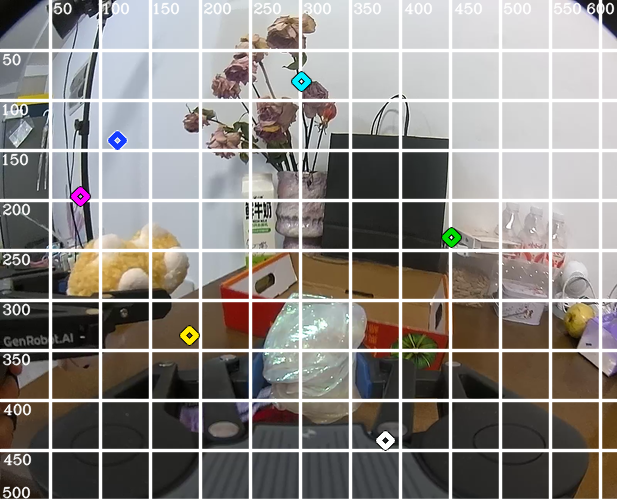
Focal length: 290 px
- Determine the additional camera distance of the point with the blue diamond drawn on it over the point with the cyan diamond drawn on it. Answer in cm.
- by 38.8 centimeters
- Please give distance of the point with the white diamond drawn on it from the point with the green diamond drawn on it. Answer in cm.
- Just about 60.6 centimeters.
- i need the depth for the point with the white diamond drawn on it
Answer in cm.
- Its depth is about 5.4 centimeters.
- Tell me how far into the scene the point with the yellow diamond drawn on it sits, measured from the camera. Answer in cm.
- About 42.0 centimeters from the camera.
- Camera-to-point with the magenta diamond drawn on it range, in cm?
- The depth is 130.5 centimeters.
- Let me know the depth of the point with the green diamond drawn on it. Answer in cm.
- 56.9 centimeters.
